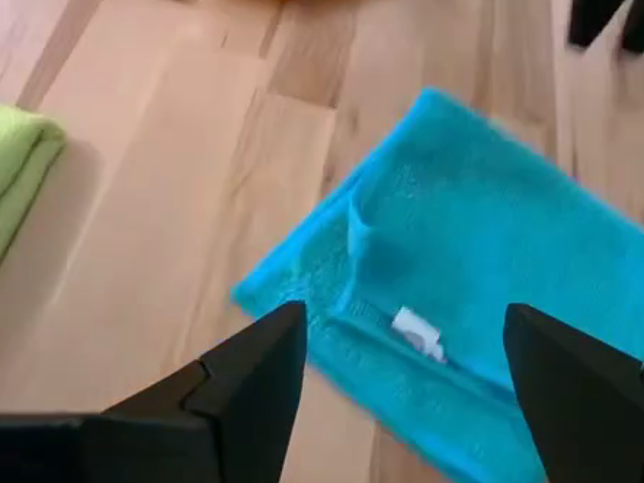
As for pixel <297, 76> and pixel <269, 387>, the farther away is pixel <297, 76>.
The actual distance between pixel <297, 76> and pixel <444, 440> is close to 20 cm.
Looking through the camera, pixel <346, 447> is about 19 cm away.
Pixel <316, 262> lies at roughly 22 cm from the camera.
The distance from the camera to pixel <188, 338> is 20 cm.
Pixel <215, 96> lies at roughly 25 cm from the camera.
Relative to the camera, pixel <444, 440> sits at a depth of 19 cm.
